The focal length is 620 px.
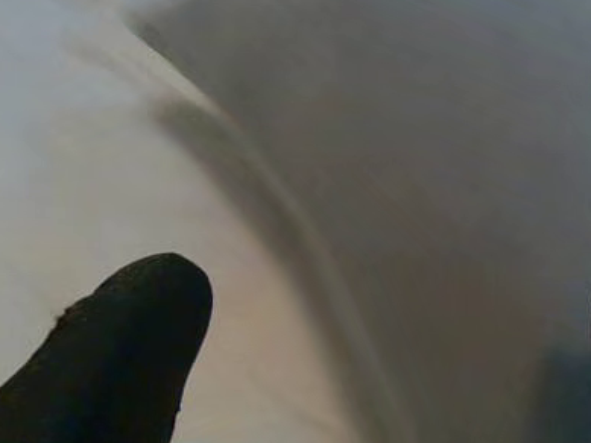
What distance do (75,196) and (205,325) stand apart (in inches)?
7.98

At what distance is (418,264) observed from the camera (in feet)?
0.53

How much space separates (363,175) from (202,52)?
0.10 meters

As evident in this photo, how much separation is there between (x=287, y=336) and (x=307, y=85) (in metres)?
0.10

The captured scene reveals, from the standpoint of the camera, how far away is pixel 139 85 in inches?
13.60

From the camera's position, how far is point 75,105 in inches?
13.00

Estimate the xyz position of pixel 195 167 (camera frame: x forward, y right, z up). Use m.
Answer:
(0.308, -0.049, 0.026)

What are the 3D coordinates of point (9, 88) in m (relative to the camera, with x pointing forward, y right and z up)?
(0.334, -0.148, 0.069)

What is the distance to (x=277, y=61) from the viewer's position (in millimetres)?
218

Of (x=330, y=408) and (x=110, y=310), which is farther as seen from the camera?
(x=330, y=408)

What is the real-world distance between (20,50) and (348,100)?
0.24 m

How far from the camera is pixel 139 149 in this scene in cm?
31.3

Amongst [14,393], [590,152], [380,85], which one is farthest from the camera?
[380,85]

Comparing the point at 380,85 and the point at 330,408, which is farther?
the point at 330,408

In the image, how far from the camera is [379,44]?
20.0 centimetres

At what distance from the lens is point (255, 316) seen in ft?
0.83

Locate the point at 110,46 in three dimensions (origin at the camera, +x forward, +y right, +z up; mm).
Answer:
(367, -106, 101)

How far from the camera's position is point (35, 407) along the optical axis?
2.55 inches

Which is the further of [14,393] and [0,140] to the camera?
[0,140]

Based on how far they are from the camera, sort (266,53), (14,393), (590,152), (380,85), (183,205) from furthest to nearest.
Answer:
1. (183,205)
2. (266,53)
3. (380,85)
4. (590,152)
5. (14,393)

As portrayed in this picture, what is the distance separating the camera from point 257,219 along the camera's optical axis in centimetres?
28.9

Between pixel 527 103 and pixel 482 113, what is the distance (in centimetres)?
1.3
